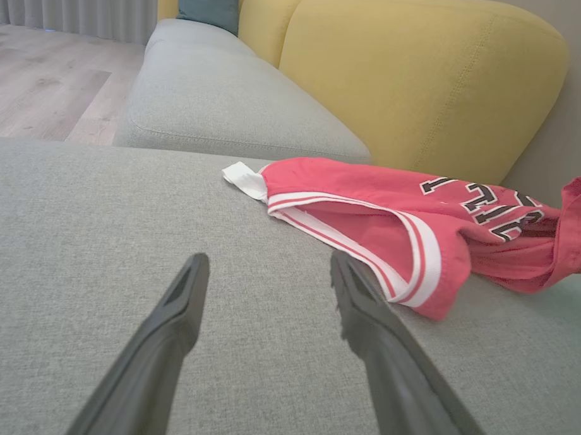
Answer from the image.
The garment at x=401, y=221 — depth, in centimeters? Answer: 26.7 centimeters
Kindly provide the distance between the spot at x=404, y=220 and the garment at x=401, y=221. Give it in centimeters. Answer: 0.7 centimeters
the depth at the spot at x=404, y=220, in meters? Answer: 0.260 meters
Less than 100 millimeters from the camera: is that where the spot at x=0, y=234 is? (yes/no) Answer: No
